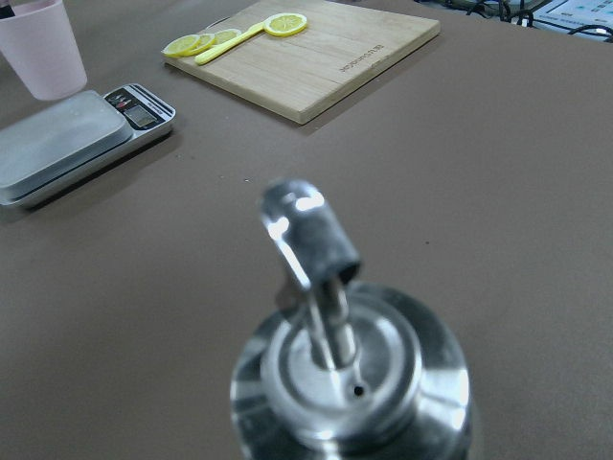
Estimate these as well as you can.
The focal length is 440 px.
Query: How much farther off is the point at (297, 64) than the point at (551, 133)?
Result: ~6.0 inches
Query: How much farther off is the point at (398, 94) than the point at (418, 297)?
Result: ~7.2 inches
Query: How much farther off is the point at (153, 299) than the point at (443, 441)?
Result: ~10.1 inches
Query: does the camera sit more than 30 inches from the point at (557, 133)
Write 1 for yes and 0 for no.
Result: 0
